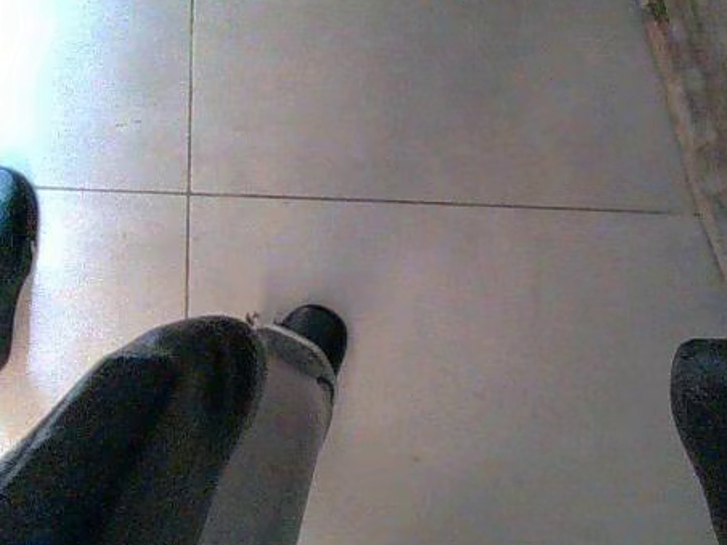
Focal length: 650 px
> Tell me the distance between the camera and the tiled floor at (x=459, y=117). Measure in millimetres. No need to be exact. Don't use digits.
six hundred seventeen millimetres
> The spot at (x=443, y=539) is less than 340 millimetres from camera, true? Return a boolean.
false
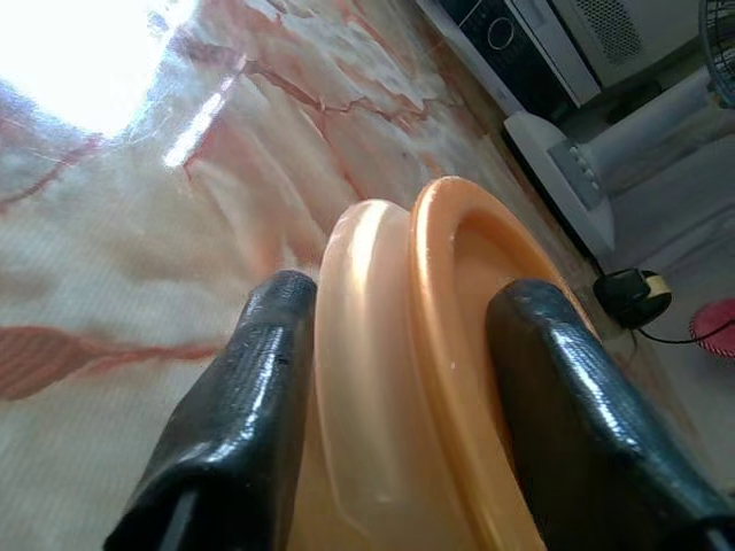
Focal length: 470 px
> Tell me the distance between the camera and the table at (x=79, y=68). Measure in millimetres. No need to be exact. Don't use digits.
one hundred twenty-nine millimetres
> The spot at (x=448, y=107) is less than 600 millimetres from camera, true? Return a boolean.
true
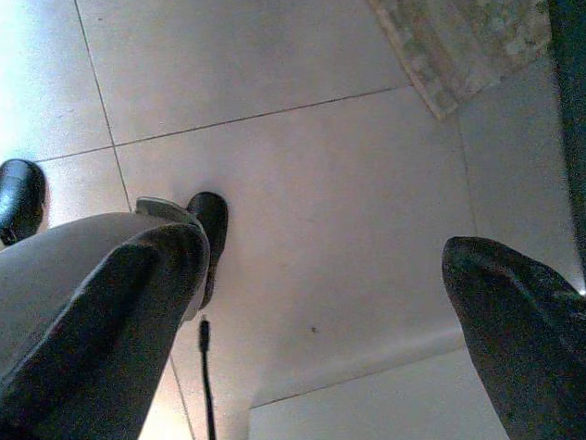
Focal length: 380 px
> Tell me the distance between the camera and the spot at (x=363, y=187). Measure in millimetres. No need to be exact. Don't use digits.
six hundred thirty-five millimetres
> The spot at (x=531, y=272) is less than 170 millimetres from camera, true? Return a boolean.
true
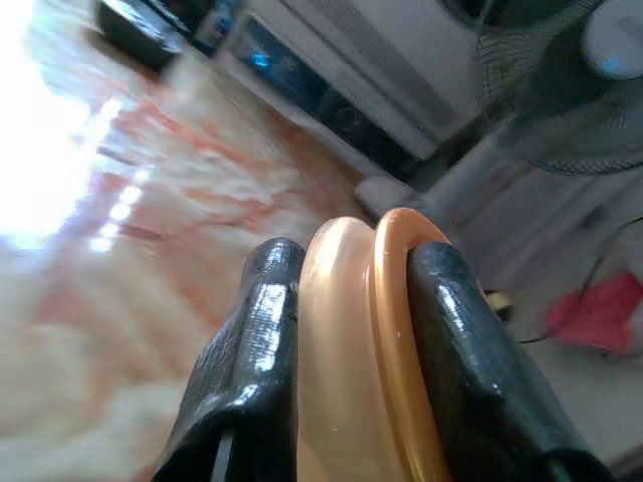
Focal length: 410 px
> Tell me the distance between the camera and the bowl at (x=357, y=351). Measure in millimetres. No need to be exact. Don't use digits.
seventy-three millimetres
> The spot at (x=151, y=383) is less than 100 millimetres from camera, true? Return a boolean.
false
